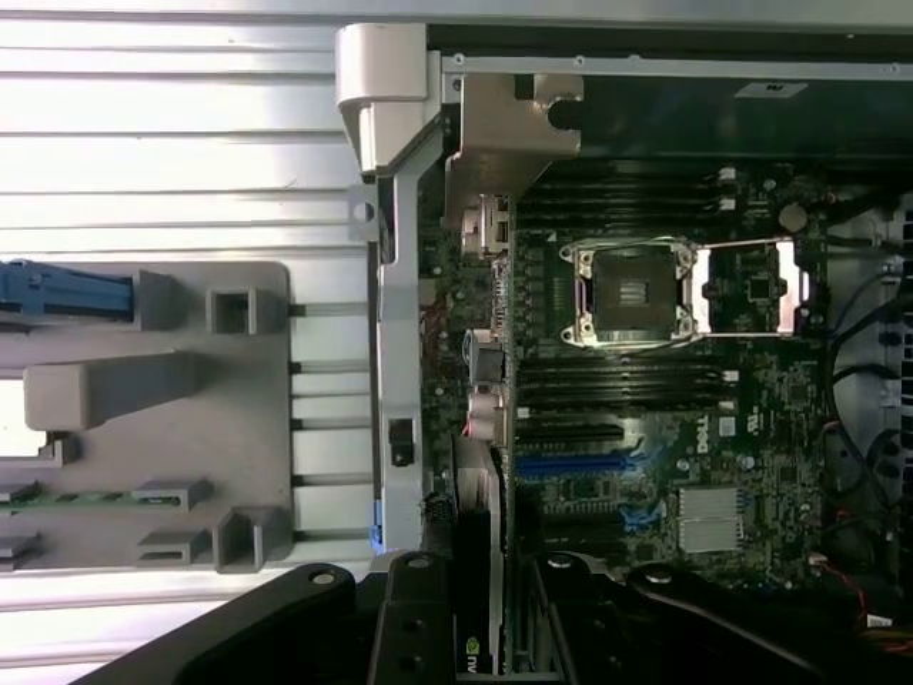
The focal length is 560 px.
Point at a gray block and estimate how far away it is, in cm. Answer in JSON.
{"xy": [77, 396], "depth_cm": 24.2}
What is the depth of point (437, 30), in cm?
22.3
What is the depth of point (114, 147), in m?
0.379
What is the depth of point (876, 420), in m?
0.416
